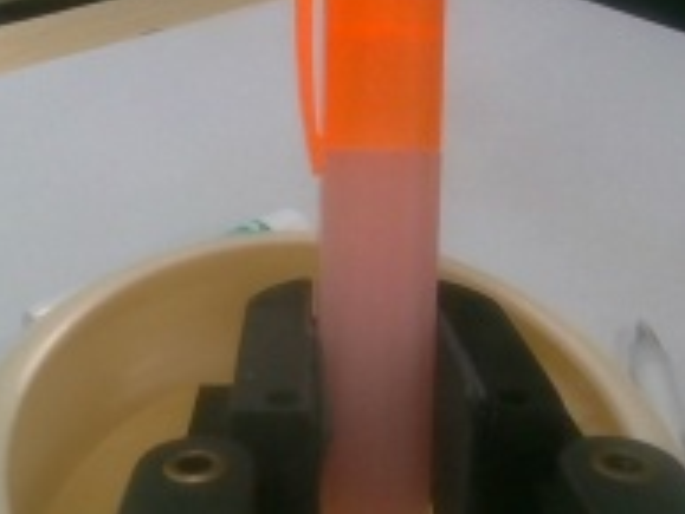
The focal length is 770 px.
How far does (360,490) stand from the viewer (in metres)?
0.089

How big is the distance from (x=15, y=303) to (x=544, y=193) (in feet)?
0.726

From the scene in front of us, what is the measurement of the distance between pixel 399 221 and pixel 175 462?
3.6 centimetres

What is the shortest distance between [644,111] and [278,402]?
39.1 centimetres

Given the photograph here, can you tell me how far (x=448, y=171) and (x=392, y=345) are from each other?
10.57 inches

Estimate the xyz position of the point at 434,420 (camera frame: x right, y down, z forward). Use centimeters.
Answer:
(1.1, 1.9, 9.1)

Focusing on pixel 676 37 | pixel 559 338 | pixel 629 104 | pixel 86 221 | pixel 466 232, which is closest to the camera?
pixel 559 338

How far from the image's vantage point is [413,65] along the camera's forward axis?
86mm

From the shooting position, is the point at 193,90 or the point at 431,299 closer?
the point at 431,299

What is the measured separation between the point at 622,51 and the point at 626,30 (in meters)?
0.040

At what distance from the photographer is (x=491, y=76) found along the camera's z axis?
0.435 m

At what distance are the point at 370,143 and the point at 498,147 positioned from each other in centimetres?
29.6

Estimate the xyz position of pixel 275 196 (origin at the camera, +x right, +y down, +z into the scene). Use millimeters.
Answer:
(-28, -24, 315)

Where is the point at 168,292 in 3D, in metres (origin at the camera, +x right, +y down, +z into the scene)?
(-0.027, 0.006, 0.117)

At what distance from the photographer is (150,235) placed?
0.937 ft

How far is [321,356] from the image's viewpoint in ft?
0.293

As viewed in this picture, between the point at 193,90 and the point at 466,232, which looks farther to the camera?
the point at 193,90

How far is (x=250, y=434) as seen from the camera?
7.5cm

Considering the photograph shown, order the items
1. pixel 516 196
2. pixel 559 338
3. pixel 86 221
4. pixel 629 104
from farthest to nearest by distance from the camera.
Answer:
pixel 629 104 > pixel 516 196 > pixel 86 221 > pixel 559 338

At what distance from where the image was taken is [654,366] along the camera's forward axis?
0.252m

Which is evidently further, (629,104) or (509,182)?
(629,104)

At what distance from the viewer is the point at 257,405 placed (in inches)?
2.96

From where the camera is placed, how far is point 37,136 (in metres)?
0.330
